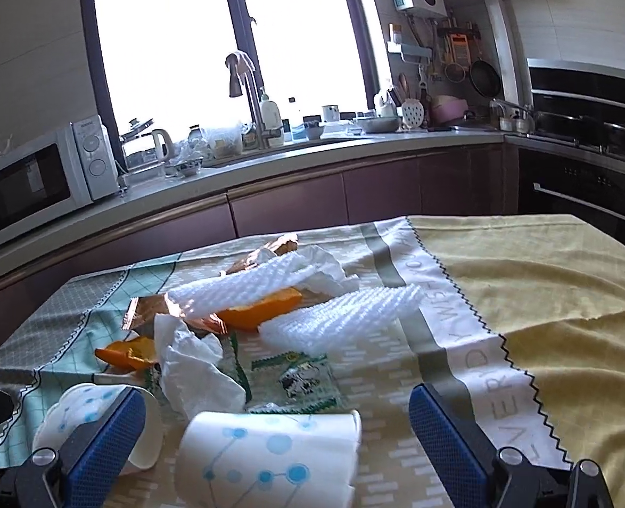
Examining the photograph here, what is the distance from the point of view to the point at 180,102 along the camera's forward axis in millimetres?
1224

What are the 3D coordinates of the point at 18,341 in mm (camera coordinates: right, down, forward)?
(-392, 102, 294)

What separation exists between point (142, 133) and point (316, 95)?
924mm

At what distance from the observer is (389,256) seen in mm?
380

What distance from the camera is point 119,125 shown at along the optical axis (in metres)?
1.076

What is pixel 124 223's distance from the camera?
654 mm

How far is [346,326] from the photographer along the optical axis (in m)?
0.195

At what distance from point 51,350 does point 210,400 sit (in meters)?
0.270

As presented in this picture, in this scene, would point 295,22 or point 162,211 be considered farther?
point 295,22

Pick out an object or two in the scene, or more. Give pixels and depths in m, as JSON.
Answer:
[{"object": "tipped paper cup", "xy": [272, 467], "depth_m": 0.111}]

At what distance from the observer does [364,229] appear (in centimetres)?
46.7

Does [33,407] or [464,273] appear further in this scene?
[464,273]

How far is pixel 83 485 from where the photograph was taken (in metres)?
0.050

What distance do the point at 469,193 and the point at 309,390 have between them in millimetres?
1363

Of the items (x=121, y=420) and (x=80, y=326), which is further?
(x=80, y=326)

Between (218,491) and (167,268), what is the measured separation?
38.6 cm

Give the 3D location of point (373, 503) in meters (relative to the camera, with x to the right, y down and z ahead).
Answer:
(0.035, 0.122, 0.127)

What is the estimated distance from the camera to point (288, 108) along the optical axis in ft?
4.360
